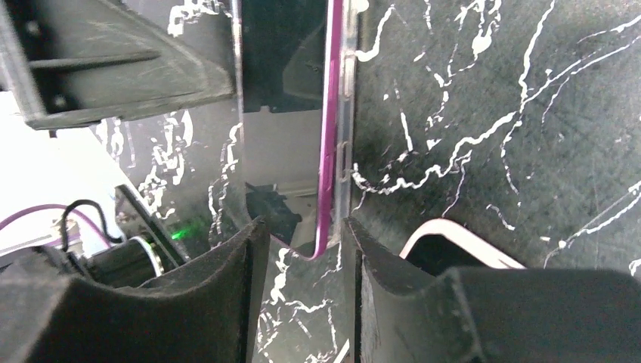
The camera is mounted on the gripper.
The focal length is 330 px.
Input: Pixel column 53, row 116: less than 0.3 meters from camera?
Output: Yep.
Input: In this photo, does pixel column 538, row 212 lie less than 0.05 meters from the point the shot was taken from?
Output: Nope.
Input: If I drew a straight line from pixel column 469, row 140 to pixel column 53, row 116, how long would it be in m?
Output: About 0.175 meters.
